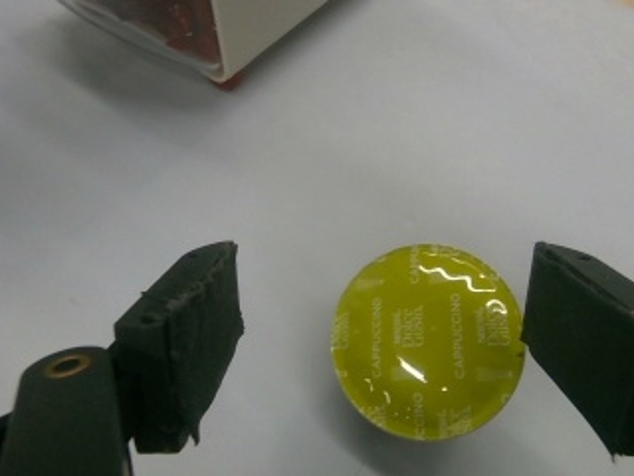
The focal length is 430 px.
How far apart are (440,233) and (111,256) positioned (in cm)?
12.9

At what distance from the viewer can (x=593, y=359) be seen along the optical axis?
0.072 m

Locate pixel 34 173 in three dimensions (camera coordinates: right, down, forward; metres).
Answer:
(-0.118, -0.027, 0.186)

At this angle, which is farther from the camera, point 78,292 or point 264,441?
point 78,292

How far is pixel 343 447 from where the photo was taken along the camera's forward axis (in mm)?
135

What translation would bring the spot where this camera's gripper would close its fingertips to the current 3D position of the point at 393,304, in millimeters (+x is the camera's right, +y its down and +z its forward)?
(6, 12, 9)

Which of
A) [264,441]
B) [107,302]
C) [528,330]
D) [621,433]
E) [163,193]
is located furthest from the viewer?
[163,193]

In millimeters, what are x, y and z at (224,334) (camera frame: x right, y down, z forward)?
(-18, 19, 87)

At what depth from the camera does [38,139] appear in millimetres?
196

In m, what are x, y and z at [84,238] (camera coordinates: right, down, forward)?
(-0.090, 0.000, 0.171)

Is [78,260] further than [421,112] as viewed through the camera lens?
No

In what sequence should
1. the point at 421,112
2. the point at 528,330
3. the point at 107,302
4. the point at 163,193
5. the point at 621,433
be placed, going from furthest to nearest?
1. the point at 421,112
2. the point at 163,193
3. the point at 107,302
4. the point at 528,330
5. the point at 621,433

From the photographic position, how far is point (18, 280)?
16.2 cm

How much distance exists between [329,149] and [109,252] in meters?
0.100

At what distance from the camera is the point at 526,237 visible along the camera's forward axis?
17.5 centimetres

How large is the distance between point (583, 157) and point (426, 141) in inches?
3.00

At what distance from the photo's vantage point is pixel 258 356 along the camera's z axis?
149 mm

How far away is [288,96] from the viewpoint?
21.3 centimetres

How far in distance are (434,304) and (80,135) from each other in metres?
0.172

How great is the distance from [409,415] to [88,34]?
244mm

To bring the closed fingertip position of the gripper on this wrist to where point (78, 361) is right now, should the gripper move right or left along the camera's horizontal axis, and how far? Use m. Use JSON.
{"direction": "left", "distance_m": 0.051}

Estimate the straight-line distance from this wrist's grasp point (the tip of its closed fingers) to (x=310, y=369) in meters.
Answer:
0.055

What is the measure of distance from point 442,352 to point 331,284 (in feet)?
0.194

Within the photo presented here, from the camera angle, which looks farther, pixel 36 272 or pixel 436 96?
pixel 436 96

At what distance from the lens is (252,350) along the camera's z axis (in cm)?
15.0

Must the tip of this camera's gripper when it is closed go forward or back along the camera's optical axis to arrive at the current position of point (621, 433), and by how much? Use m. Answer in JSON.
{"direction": "back", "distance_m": 0.046}

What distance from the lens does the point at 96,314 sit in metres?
0.156
